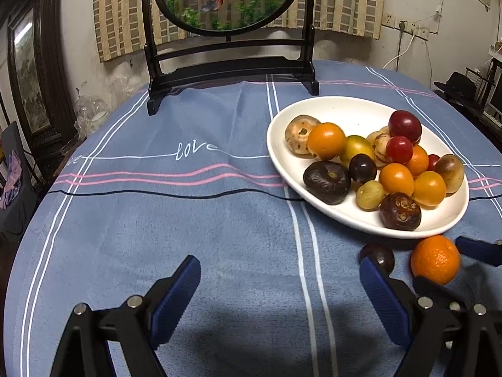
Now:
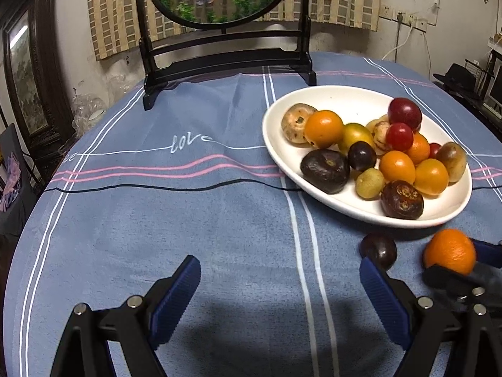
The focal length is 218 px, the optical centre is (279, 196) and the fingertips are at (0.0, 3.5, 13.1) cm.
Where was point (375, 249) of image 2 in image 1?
[374, 258]
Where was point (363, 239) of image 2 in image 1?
[362, 248]
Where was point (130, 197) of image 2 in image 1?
[134, 202]
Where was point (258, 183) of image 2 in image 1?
[262, 192]
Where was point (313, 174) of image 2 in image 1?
[315, 186]
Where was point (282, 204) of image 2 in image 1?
[285, 214]
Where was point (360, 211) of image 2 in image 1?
[360, 222]
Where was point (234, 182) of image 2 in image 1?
[238, 191]
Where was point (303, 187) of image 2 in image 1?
[305, 197]
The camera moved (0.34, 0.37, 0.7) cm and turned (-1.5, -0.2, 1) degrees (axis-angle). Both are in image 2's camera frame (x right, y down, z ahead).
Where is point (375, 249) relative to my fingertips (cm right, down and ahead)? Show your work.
Same point in image 1: (374, 258)
Lens distortion: too large to triangulate
Depth ≈ 14.3 cm
Right of the camera ≈ 6.9 cm
Down from the camera ≈ 3.8 cm
Offset = (right, down, depth) - fingertips = (6.9, 3.8, 14.3) - (0.0, 3.5, 13.1) = (6.9, 0.3, 1.2) cm
Between the fingers? no
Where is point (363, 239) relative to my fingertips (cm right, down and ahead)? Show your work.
Same point in image 1: (362, 248)
Lens distortion: small
Corrected for the turn = (362, 248) rotated by (1.5, 0.2, -1) degrees = (363, 241)
Disparity in y = 241 - 239 = 2 px, too small to triangulate
Depth ≈ 15.5 cm
Right of the camera ≈ 6.4 cm
Down from the camera ≈ 3.2 cm
Offset = (right, down, depth) - fingertips = (6.4, 3.2, 15.5) - (0.0, 3.5, 13.1) = (6.4, -0.3, 2.4) cm
Between the fingers? no
